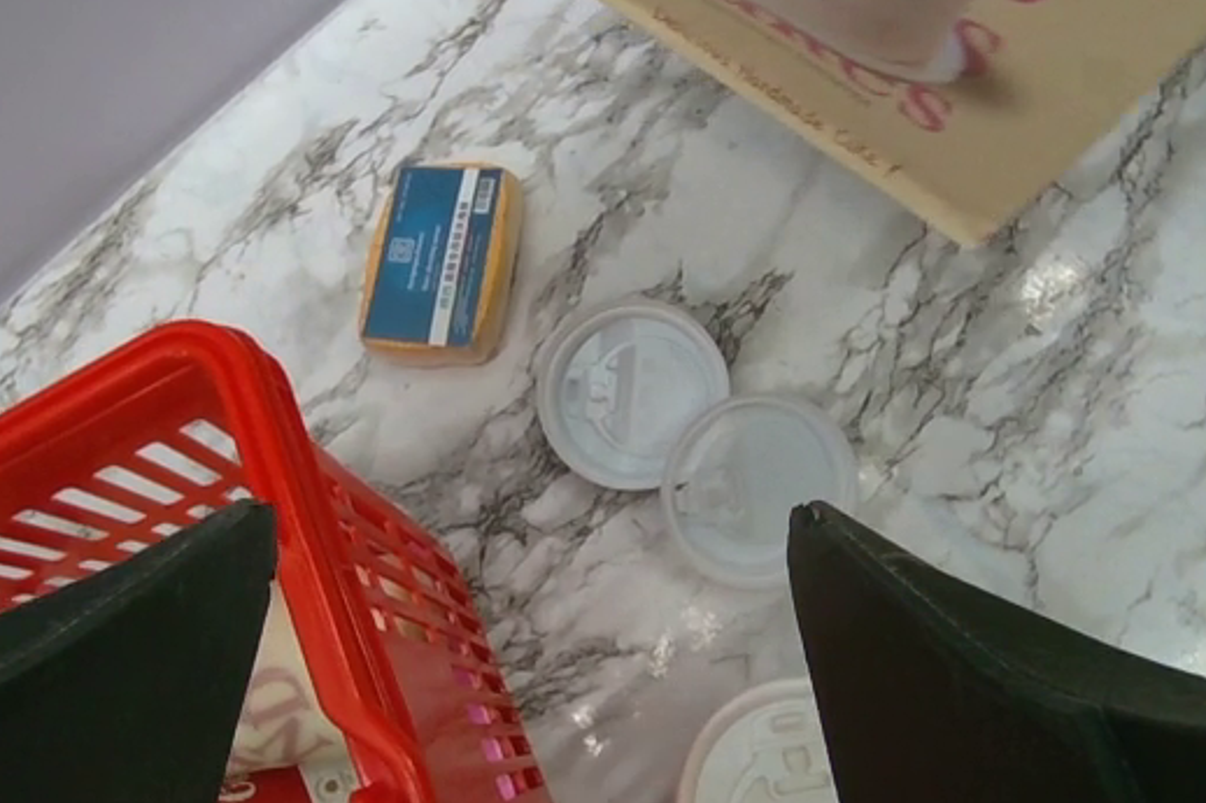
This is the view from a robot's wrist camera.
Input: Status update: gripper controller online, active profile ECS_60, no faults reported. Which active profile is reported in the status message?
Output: The active profile is reported as ECS_60.
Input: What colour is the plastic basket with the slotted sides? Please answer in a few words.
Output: Bright red
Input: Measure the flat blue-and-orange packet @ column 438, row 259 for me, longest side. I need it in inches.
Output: 4.4 in
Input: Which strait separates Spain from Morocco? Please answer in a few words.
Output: The Strait of Gibraltar
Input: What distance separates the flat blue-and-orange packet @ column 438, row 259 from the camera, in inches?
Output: 18.9 in
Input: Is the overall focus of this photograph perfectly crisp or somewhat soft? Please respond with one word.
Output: Soft
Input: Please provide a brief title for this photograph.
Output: Assorted Items on a Marbled Surface
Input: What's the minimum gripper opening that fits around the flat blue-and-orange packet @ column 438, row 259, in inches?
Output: 3.0 in
